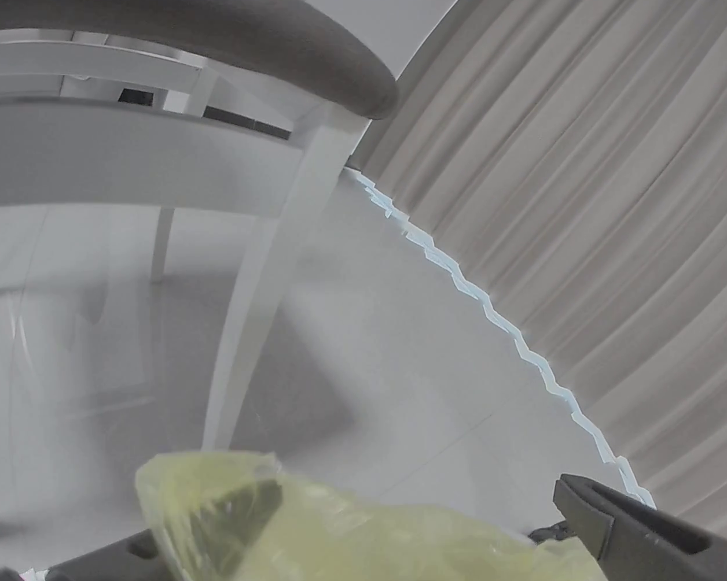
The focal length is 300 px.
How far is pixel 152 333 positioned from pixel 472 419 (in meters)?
0.70

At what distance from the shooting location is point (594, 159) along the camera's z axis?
1.00 metres

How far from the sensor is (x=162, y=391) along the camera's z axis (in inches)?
15.12

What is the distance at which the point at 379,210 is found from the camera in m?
1.66

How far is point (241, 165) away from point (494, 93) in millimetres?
1671

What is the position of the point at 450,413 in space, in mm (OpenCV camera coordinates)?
(199, 285, 639)

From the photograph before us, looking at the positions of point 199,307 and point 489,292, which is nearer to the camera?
point 199,307

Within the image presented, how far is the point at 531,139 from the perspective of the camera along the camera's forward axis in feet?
3.85

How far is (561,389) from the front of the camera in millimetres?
1039

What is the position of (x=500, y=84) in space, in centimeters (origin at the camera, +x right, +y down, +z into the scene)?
(64.7, -107.9, 128.6)

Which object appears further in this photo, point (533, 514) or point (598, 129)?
point (598, 129)

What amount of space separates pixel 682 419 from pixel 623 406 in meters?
0.25

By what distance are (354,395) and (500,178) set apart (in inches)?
48.19

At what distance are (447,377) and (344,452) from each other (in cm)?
39.5

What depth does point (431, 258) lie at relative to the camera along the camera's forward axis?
1.49 m

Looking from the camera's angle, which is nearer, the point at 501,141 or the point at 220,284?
the point at 220,284

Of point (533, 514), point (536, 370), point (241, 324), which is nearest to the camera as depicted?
point (241, 324)

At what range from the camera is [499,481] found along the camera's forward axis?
52.8 cm

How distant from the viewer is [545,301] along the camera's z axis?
1.15 m

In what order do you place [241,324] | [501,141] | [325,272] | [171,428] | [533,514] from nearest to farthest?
[241,324]
[171,428]
[533,514]
[325,272]
[501,141]

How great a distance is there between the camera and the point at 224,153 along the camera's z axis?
12.8cm

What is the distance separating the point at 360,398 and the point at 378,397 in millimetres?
43

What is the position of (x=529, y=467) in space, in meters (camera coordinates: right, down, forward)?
(0.417, 0.447, 0.600)
